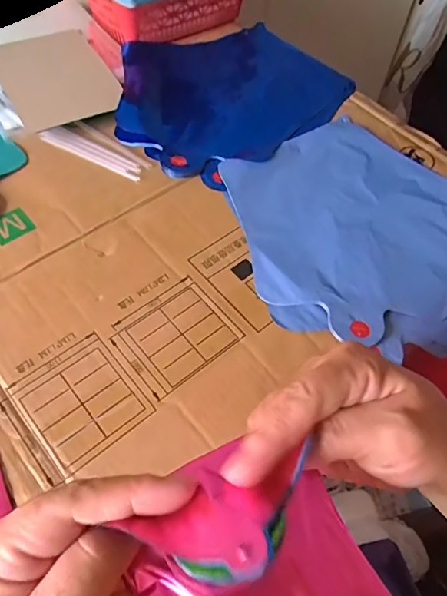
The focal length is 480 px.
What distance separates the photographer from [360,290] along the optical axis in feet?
1.297

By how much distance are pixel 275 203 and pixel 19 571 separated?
35.5cm

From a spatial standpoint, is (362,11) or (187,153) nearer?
(187,153)

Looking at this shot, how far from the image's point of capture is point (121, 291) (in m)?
0.388

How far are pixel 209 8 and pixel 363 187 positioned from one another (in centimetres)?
32.6

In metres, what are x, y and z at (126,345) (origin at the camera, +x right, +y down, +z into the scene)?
(-0.074, 0.036, 0.363)

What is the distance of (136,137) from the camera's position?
0.482 meters

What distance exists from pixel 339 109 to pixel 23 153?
339 millimetres

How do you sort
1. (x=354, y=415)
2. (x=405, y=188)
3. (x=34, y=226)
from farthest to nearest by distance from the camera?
(x=405, y=188) → (x=34, y=226) → (x=354, y=415)

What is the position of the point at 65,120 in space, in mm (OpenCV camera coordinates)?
(-166, -186, 500)

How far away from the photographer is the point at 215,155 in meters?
0.476

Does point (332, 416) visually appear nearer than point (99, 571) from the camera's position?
No

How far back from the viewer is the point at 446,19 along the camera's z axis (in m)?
1.159

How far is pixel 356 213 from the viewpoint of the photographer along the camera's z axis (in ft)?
1.467

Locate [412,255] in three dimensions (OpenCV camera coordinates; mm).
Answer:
(169, -38, 426)

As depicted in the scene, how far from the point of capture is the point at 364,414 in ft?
0.663

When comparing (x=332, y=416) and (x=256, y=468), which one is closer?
(x=256, y=468)

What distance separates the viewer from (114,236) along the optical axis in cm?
41.8

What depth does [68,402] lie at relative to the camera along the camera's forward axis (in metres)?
0.339

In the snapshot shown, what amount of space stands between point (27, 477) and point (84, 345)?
0.098 metres

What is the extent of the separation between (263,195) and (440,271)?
171 mm

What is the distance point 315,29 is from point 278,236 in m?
1.171

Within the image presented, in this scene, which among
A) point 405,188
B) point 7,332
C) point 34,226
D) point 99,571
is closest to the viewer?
point 99,571
